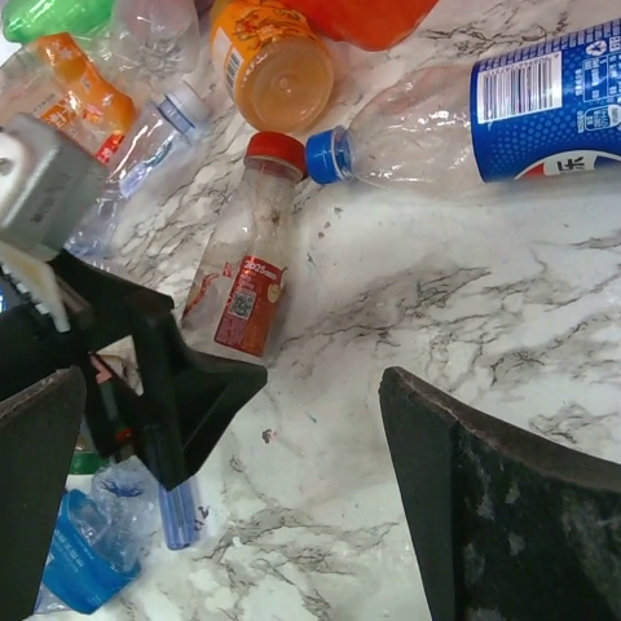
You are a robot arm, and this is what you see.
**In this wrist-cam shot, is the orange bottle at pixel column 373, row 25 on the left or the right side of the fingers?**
right

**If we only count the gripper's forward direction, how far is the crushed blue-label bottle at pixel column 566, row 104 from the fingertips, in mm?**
119

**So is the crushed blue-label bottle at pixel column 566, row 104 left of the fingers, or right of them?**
right

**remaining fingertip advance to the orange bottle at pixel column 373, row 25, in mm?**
243

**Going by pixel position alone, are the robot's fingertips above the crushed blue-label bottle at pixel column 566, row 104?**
no

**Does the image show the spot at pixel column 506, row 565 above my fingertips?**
no

